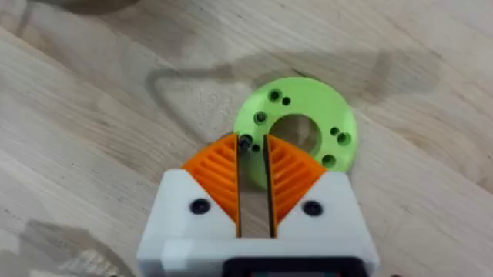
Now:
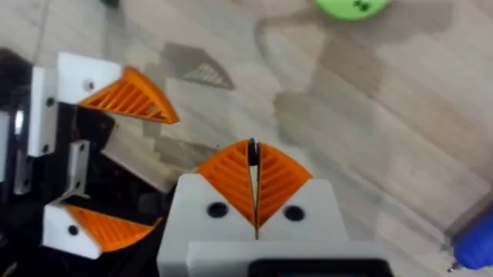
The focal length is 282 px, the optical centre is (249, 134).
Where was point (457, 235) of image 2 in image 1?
out of view
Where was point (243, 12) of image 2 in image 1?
[140, 181]
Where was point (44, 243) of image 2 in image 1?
out of view
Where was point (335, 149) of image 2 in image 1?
out of view
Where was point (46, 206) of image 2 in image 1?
out of view
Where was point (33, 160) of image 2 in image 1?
out of view
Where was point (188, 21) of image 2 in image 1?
[58, 193]
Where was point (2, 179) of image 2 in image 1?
out of view
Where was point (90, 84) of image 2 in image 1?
out of view
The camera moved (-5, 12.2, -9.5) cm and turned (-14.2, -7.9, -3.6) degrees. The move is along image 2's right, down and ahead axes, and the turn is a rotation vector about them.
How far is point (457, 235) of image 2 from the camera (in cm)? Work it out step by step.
Same point in image 1: out of view, so can't triangulate
Estimated depth: about 39.1 cm
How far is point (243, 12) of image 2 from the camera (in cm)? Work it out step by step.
Same point in image 1: (140, 181)
Lens distortion: small
Corrected for the turn = (140, 181) rotated by (14.2, 7.9, 3.6) degrees = (183, 105)
Shift in y = 105 - 12 = 93 px
Pixels from centre = 105 - 134 = -29 px
Depth = (focal length * move down - pixels from centre * move ahead) / shift = (282 * 12.2 - (-29) * (-9.5)) / 93 = (3440.4 - 275.5) / 93 = 3164.9 / 93 = 34.0 cm
